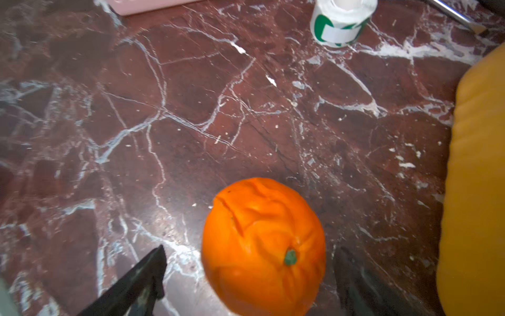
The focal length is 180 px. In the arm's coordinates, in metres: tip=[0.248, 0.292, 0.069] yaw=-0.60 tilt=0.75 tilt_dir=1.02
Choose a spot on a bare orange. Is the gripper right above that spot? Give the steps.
Bare orange: at (263, 246)
Where the gripper would land: (249, 257)
Gap right in the image ≈ 0.007 m
Gap up in the image ≈ 0.007 m
Image right, in the arm's axes = (cos(yaw), sin(yaw)) = (cos(-0.60), sin(-0.60)) = (0.825, -0.565)
Image up, in the arm's axes = (-sin(yaw), cos(yaw)) = (0.565, 0.825)
Move = gap right · image right + gap up · image up = 0.007 · (0.825, -0.565) + 0.007 · (0.565, 0.825) = (0.010, 0.002) m
Goal = tip + move = (0.248, 0.292) + (0.010, 0.002) = (0.258, 0.294) m
Distance to move = √(0.010² + 0.002²) = 0.010 m
Lined up (within 0.02 m)? 0.010 < 0.02, so yes
